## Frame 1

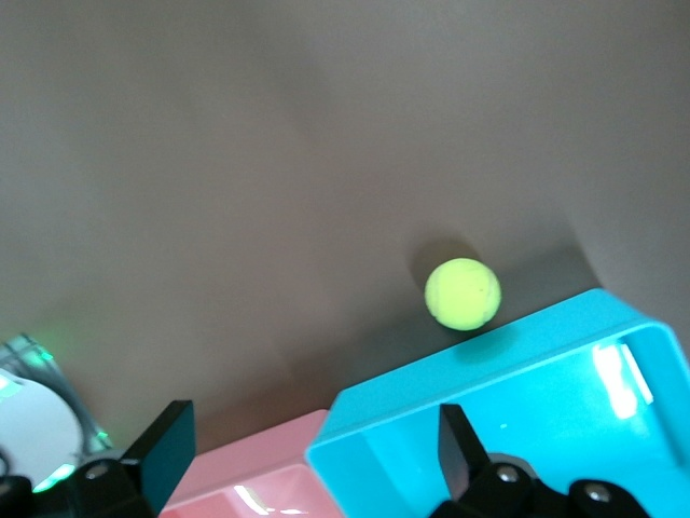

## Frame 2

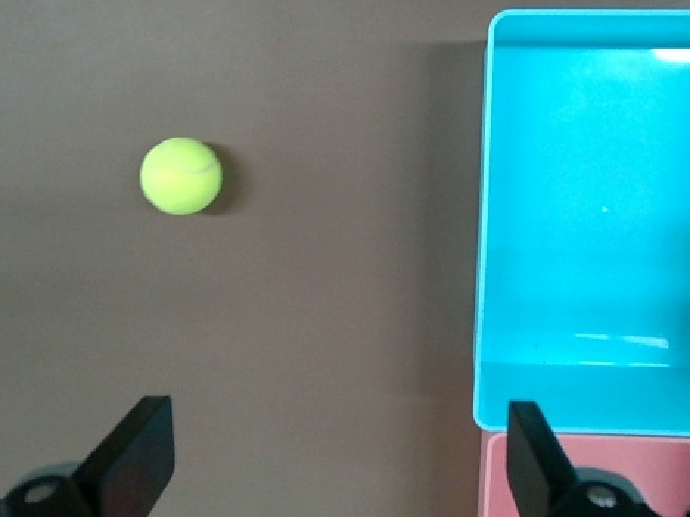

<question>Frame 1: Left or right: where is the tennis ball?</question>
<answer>Right</answer>
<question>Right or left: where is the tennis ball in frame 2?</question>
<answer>Left</answer>
